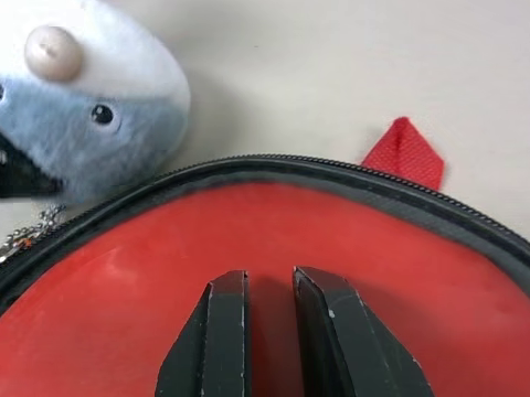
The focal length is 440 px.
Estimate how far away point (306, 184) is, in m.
0.13
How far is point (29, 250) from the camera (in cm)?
12.2
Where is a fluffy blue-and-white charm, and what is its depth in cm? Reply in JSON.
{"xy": [62, 72], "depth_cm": 11.8}
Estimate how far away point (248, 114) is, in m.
0.17
